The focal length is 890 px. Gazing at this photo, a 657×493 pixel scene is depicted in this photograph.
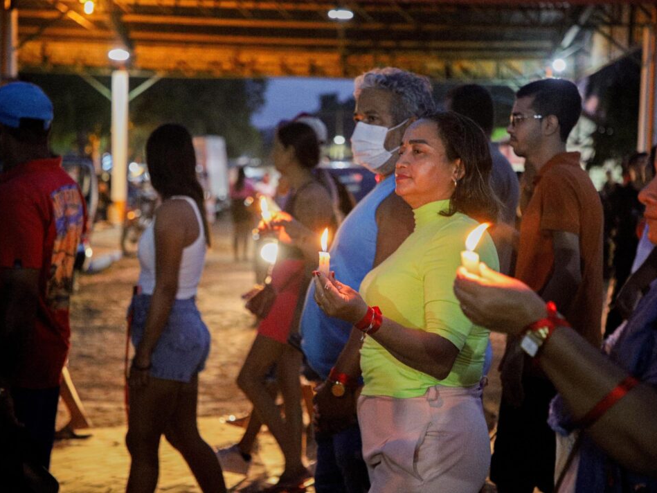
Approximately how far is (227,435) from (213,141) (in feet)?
115

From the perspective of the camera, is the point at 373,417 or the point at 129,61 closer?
the point at 373,417

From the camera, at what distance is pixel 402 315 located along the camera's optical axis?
2795 mm

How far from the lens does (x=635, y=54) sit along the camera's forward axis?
899 inches

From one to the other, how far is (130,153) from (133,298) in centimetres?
5445

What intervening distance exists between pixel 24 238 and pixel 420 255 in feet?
5.73

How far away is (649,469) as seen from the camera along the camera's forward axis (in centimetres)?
178

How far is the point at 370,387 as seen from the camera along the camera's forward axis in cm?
293

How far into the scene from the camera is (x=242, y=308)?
46.8ft

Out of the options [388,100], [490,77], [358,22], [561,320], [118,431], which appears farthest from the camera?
[490,77]

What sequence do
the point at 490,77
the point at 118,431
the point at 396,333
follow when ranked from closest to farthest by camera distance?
the point at 396,333 < the point at 118,431 < the point at 490,77

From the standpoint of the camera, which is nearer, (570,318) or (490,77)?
(570,318)

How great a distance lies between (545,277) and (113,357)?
730 cm

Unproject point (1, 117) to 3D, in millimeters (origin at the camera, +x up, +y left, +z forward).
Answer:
(558, 1412, 3867)

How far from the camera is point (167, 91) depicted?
58320mm

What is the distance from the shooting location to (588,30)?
24.7 meters

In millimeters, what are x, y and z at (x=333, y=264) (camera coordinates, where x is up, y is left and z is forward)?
(-76, -20, 3684)

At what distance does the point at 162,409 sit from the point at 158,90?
55019 mm

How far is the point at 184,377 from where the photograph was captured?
440 cm

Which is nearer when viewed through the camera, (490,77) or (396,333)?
(396,333)

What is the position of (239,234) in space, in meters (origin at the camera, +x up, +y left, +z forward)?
(0.29, 2.13, 21.31)

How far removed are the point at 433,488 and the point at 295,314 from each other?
2.95m

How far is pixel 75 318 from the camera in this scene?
42.6 ft
